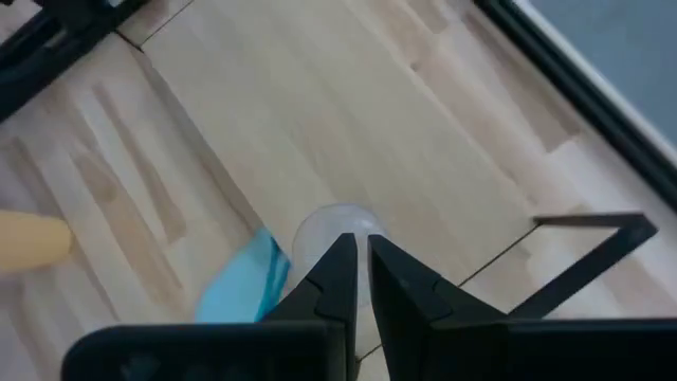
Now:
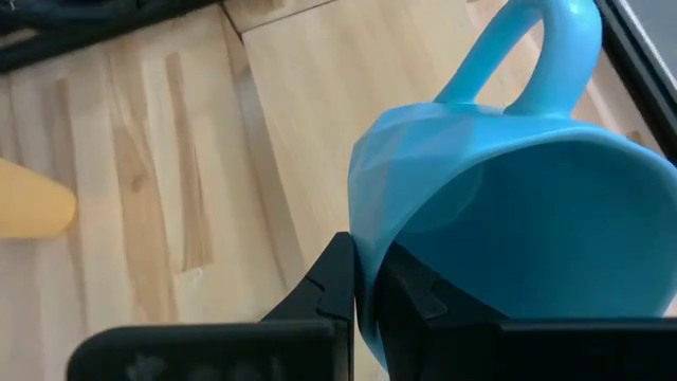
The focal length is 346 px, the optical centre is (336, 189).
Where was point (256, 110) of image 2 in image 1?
[179, 103]
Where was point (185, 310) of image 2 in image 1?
[182, 274]
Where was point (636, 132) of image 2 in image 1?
[468, 14]
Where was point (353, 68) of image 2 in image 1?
[235, 42]
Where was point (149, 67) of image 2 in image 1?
[82, 100]
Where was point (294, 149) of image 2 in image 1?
[212, 120]
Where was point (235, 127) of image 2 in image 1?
[168, 123]
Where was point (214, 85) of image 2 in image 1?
[139, 96]
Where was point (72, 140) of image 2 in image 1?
[45, 181]
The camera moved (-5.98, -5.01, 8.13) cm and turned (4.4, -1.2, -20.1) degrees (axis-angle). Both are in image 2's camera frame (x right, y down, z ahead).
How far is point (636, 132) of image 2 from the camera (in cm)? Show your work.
Same point in image 1: (468, 14)
Lens distortion: small
Corrected for the turn = (468, 14) rotated by (-4.4, 1.2, 20.1) degrees = (519, 99)
Parallax in x = 519 - 636 = -117 px
Pixels from centre = 519 - 336 = 183 px
Depth = (focal length * move right - pixels from centre * move ahead) / parallax = (346 * (-5.98) - 183 * 8.13) / (-117) = (-2069.08 - 1487.79) / (-117) = -3556.87 / (-117) = 30.4 cm
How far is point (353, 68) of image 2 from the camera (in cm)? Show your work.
Same point in image 1: (235, 42)
Lens distortion: small
Corrected for the turn = (235, 42) rotated by (-4.4, 1.2, 20.1) degrees = (296, 49)
Parallax in x = 296 - 353 = -57 px
Pixels from centre = 296 - 336 = -40 px
Depth = (focal length * move right - pixels from centre * move ahead) / parallax = (346 * (-5.98) - (-40) * 8.13) / (-57) = (-2069.08 - (-325.2)) / (-57) = -1743.88 / (-57) = 30.6 cm
